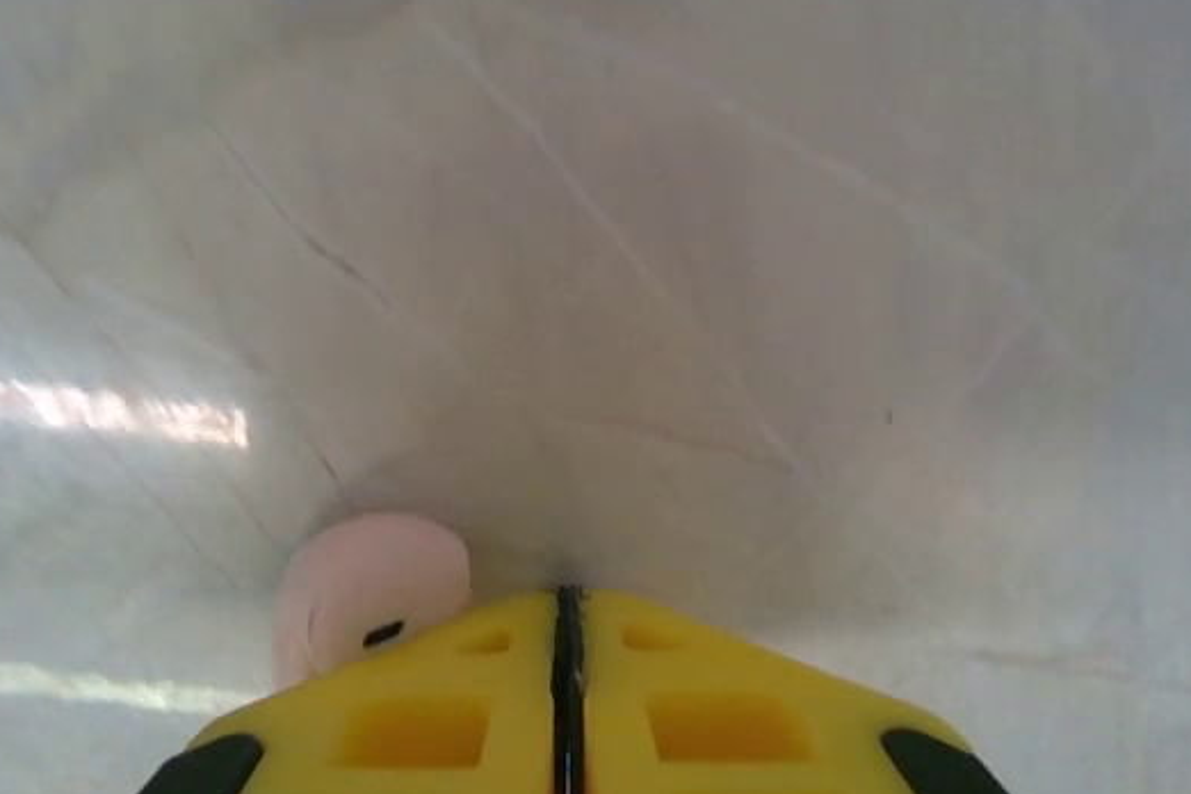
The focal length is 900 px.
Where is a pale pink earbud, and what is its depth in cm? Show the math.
Position in the image: (373, 580)
Edges: (276, 623), (462, 542)
Apparent size = sqrt((462 - 276)^2 + (623 - 542)^2) = 203 px
Physical size: about 1.9 cm
Depth = focal length * physical size / apparent size = 900 * 1.9 / 203 = 8.4 cm
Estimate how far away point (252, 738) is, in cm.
6.2
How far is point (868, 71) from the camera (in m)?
0.073
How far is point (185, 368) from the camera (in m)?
0.079
